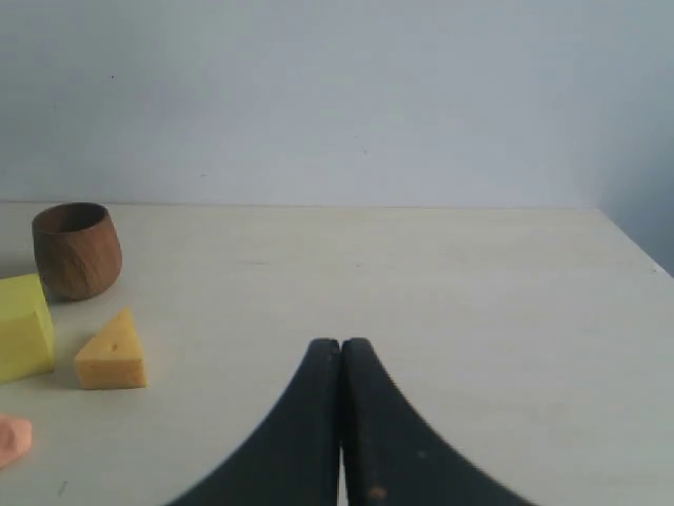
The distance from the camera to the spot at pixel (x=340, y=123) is 25.7 in.
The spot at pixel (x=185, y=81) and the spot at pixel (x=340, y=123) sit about 7.5 in from each other.
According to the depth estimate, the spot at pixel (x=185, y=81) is 24.3 in from the camera.
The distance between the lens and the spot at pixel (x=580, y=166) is 27.5 in.
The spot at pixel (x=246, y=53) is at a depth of 23.8 in.
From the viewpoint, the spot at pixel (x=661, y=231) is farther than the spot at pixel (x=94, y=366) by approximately 14.2 in.
